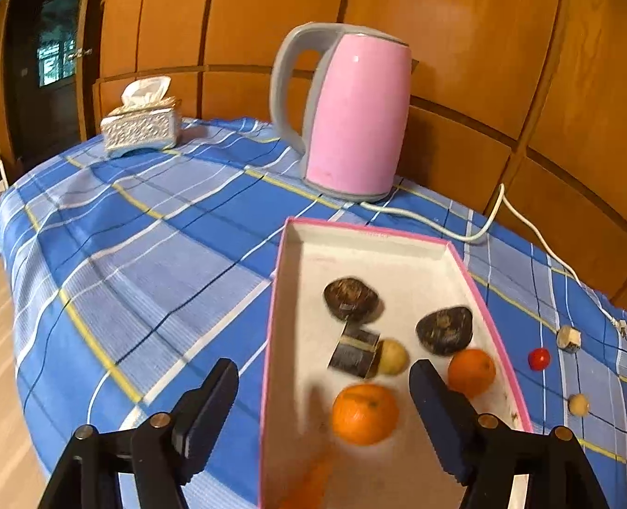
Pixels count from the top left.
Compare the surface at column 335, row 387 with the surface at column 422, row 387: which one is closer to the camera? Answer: the surface at column 422, row 387
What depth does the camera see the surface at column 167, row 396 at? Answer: 6.2 inches
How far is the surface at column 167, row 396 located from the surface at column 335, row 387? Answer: 4.7 inches
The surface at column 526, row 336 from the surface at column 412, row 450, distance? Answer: 8.6 inches
